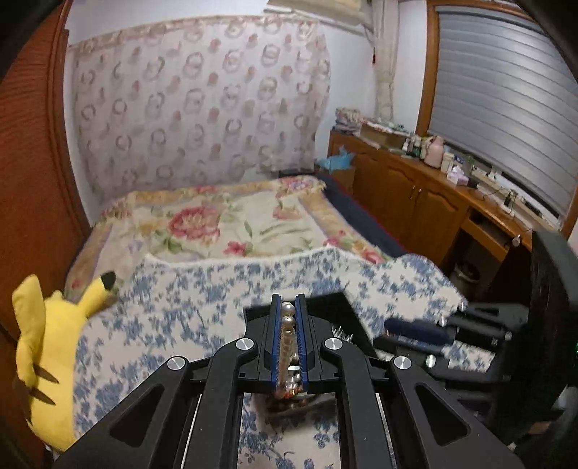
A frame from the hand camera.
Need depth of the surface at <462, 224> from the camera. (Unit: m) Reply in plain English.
Approximately 1.02 m.
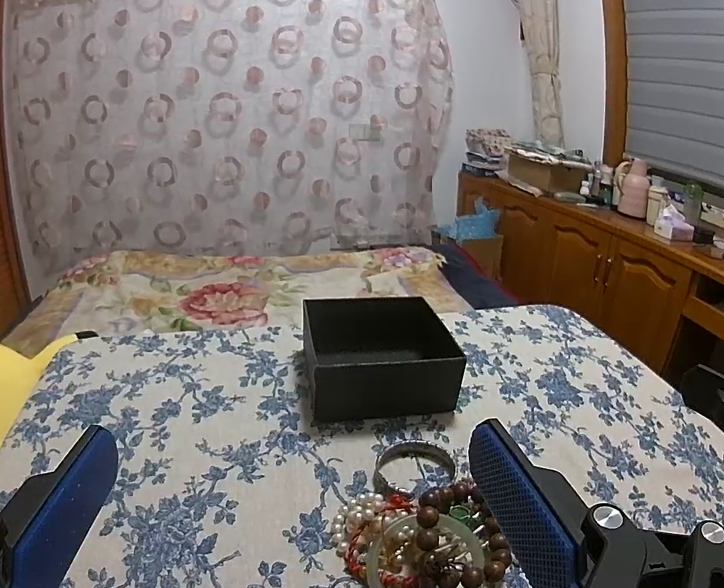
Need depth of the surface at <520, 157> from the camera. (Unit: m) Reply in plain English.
Approximately 1.94 m.
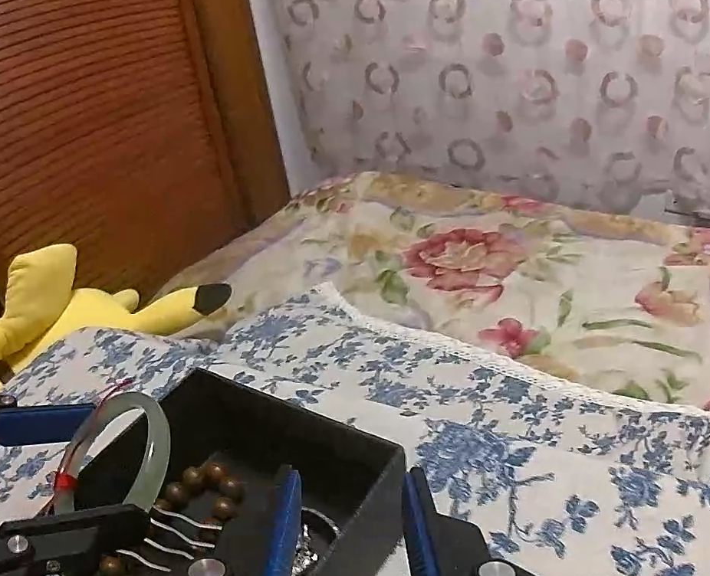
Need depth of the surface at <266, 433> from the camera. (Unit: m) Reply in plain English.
Approximately 0.22 m.
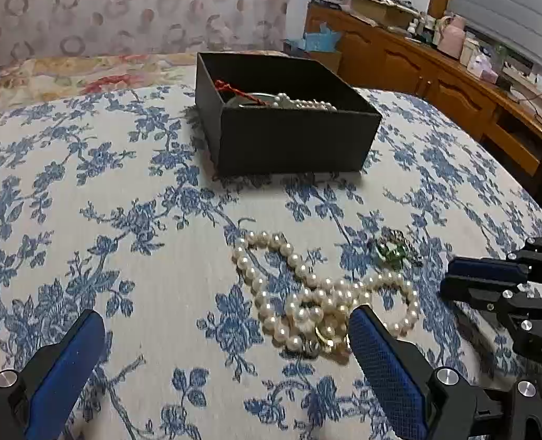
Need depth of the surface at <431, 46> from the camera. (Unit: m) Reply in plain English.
Approximately 1.51 m.
